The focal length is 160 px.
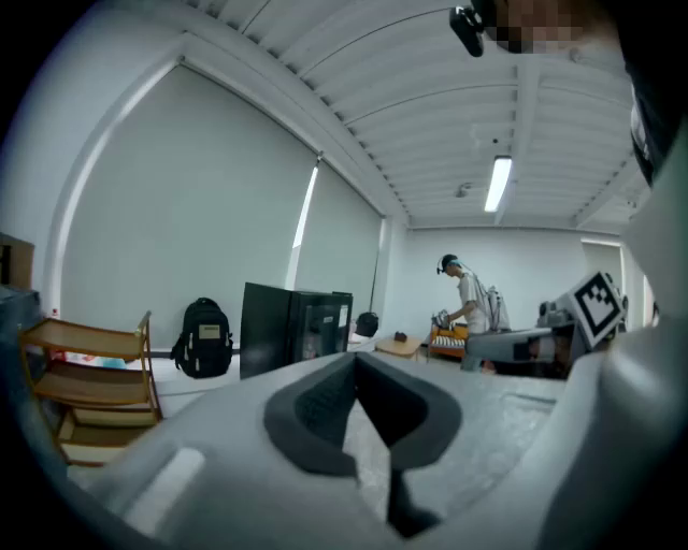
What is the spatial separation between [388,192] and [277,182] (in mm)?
2154

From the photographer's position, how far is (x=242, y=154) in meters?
1.059

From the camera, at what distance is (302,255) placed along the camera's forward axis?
5.612 feet

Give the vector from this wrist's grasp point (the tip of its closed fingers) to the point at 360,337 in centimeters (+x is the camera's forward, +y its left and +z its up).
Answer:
(212.1, -14.2, -87.1)

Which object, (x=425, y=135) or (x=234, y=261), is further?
(x=425, y=135)

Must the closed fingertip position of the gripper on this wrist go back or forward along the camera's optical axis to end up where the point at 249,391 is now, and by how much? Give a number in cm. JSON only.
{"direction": "back", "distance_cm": 5.2}

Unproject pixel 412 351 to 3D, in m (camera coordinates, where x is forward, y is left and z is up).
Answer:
(1.770, -0.743, -0.942)

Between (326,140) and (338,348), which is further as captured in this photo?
(326,140)

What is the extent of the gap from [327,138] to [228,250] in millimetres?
1697

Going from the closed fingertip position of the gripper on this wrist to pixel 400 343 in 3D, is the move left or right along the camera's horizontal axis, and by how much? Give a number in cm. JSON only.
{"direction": "right", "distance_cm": 67.7}

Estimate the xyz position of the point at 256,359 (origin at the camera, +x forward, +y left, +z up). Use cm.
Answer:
(62.6, 42.4, -39.0)

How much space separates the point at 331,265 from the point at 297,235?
2.119ft

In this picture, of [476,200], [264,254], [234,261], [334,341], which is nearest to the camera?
[334,341]

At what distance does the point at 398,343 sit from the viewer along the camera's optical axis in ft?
6.722

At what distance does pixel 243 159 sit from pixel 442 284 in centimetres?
408.8

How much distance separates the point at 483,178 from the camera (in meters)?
1.940

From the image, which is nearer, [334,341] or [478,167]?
[334,341]

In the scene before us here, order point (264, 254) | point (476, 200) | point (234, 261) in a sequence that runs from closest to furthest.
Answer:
point (234, 261)
point (264, 254)
point (476, 200)

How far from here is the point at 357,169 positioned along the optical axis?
214.5cm

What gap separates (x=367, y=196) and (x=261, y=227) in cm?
189.7

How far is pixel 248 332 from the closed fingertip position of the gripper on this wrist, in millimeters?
789

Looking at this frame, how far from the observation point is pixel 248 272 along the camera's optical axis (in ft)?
4.103

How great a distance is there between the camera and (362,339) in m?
2.188

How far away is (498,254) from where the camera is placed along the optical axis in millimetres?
2898

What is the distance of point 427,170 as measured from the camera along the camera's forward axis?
2.156 m

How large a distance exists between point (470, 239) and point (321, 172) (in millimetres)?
3524

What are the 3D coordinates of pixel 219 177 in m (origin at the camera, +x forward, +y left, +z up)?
(0.958, 1.016, 0.749)
